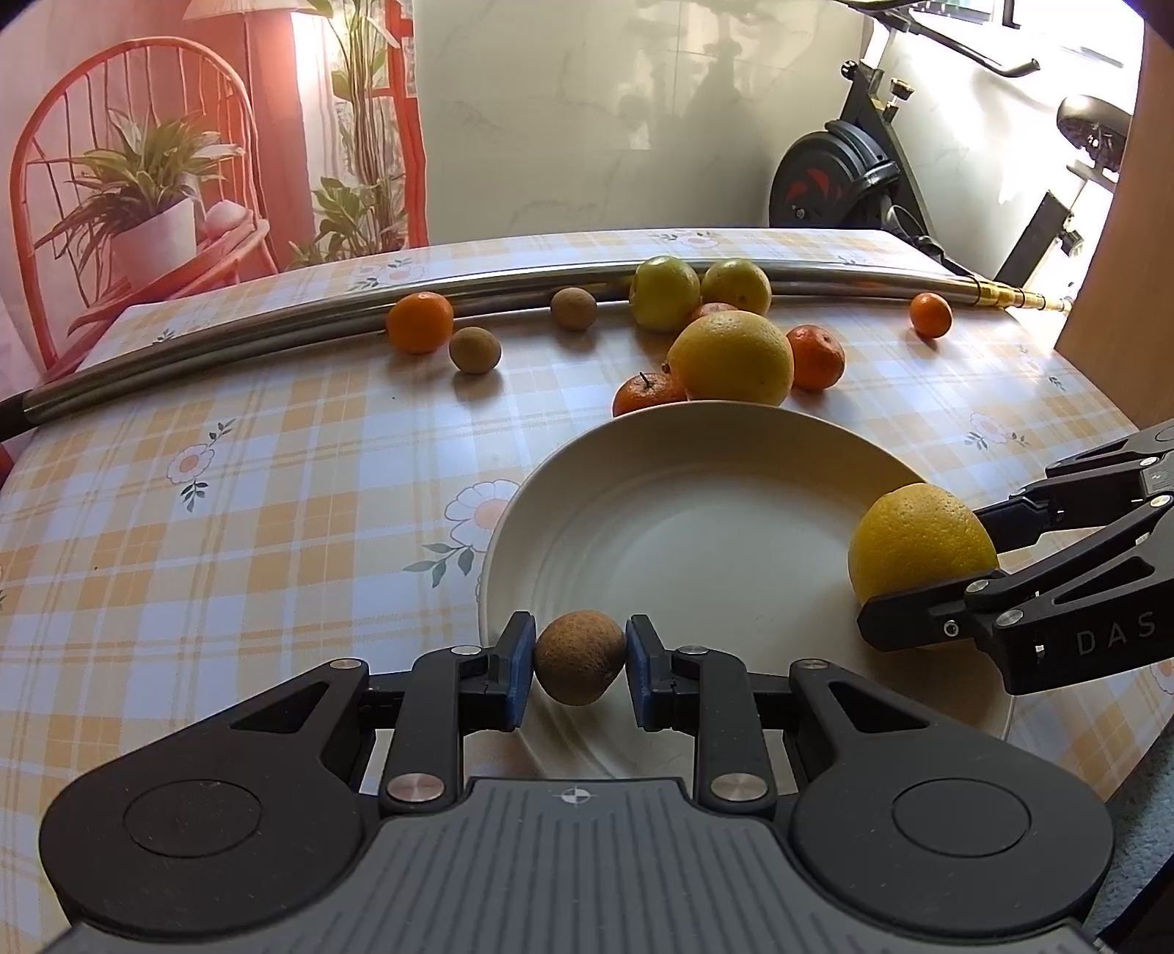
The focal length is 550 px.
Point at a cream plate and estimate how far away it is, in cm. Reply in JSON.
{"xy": [698, 529], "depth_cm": 21.8}
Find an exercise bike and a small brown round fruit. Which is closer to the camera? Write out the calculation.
Exercise bike: pixel (880, 169), depth ~ 89.6 cm
Small brown round fruit: pixel (579, 657), depth ~ 13.6 cm
Depths: 13.6 < 89.6
Closer to the camera: small brown round fruit
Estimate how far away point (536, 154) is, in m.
1.196
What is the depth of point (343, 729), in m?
0.075
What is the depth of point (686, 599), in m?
0.196
